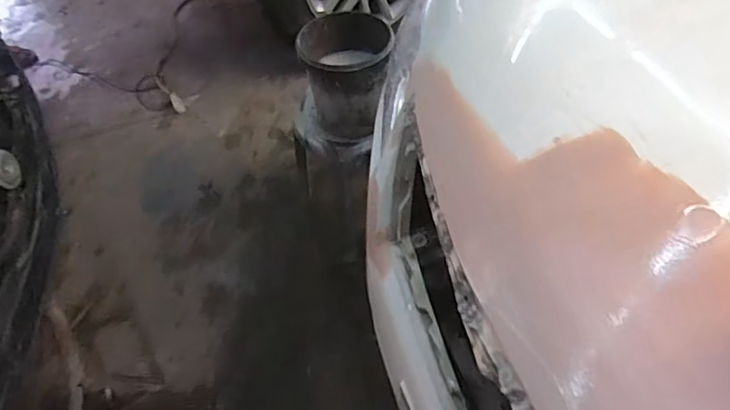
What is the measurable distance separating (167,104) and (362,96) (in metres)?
1.321

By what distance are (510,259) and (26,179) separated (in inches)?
56.34

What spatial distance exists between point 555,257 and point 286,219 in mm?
1455

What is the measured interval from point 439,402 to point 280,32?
66.71 inches

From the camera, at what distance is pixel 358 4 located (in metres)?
2.186

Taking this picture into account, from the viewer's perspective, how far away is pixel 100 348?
5.791 ft

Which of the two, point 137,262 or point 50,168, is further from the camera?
point 137,262

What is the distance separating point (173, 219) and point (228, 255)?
27.4 centimetres

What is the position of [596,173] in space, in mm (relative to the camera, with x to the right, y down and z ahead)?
(250, -33, 586)

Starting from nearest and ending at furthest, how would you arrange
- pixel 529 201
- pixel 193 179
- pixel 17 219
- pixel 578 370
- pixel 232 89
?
pixel 578 370
pixel 529 201
pixel 17 219
pixel 193 179
pixel 232 89

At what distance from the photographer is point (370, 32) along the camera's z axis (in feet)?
4.616

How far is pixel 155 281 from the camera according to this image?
1884mm

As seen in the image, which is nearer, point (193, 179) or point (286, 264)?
point (286, 264)

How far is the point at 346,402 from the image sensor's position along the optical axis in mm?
1574

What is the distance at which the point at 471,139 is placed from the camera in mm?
724

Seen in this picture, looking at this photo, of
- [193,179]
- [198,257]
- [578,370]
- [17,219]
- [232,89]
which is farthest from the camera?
[232,89]

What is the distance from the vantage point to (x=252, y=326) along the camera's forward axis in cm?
167.6

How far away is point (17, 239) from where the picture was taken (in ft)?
4.678

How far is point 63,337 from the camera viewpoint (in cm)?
147.0

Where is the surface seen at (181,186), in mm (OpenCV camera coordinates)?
(-676, -73, 2148)

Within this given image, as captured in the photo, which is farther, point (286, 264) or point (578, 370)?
point (286, 264)

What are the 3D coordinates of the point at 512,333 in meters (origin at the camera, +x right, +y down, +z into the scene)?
(0.158, 0.138, 0.599)

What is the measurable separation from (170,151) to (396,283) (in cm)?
158.7
